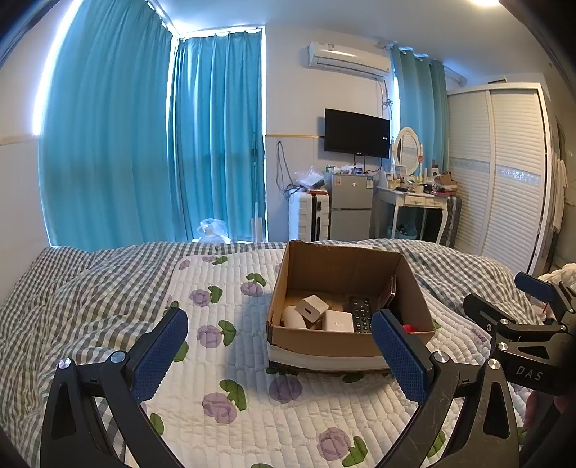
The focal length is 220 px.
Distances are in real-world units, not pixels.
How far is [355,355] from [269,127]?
2.064m

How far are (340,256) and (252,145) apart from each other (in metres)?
1.915

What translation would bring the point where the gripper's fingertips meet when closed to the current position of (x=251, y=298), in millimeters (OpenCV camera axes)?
(-52, 61, 270)

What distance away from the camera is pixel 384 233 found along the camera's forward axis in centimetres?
213.1

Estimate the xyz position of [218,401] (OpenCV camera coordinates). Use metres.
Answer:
(-0.074, 0.188, 0.215)

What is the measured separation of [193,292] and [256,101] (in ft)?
6.723

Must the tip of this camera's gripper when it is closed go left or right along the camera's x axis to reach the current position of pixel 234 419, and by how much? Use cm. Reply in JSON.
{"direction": "left", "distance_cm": 5.3}

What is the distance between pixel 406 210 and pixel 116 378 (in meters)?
2.542

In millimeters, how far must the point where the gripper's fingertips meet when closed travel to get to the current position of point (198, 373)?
201

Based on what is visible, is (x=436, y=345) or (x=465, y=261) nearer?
(x=436, y=345)

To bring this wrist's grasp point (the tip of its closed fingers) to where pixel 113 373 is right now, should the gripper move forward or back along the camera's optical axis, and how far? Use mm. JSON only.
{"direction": "back", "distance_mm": 81}

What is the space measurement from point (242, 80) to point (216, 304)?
2.189m

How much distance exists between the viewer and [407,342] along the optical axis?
72mm

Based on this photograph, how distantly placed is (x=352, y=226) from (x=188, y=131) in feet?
5.885

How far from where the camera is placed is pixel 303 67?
1648 millimetres

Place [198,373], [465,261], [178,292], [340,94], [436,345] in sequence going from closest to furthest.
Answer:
[198,373] < [436,345] < [178,292] < [465,261] < [340,94]

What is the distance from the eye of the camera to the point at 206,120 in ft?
5.933

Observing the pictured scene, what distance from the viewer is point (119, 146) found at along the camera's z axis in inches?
38.86

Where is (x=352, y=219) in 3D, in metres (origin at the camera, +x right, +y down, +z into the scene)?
(0.640, -0.240, 1.854)

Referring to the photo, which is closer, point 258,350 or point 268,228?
point 258,350

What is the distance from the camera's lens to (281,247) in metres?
0.573

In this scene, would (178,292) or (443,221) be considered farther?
(443,221)

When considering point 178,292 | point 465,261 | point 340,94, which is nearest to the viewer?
point 178,292

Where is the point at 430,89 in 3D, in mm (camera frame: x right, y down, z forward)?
(1768, -1847, 1636)

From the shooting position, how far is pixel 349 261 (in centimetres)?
38.3

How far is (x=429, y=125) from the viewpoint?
1.809m

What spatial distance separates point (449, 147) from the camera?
1.924 metres
